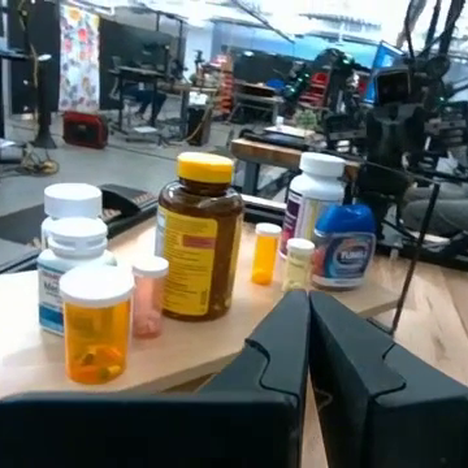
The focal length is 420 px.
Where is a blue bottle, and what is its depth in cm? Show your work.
Location: (343, 233)
Edges: (342, 289), (345, 206)
Span in pixels = √((345 - 342)² + (289 - 206)²) = 83 px
Actual span ≈ 9.3 cm
Distance = focal length × actual span / span in pixels = 420 × 9.3 / 83 = 47.1 cm
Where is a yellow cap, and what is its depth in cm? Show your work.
Location: (204, 168)
Edges: (178, 167), (232, 167)
Span in pixels = 232 - 178 = 54 px
Actual span ≈ 4.3 cm
Distance = focal length × actual span / span in pixels = 420 × 4.3 / 54 = 33.4 cm
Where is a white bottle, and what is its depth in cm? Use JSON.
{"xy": [78, 242], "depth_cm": 29.9}
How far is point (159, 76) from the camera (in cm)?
504.6
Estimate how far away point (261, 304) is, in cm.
41.9
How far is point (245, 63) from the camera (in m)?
4.916
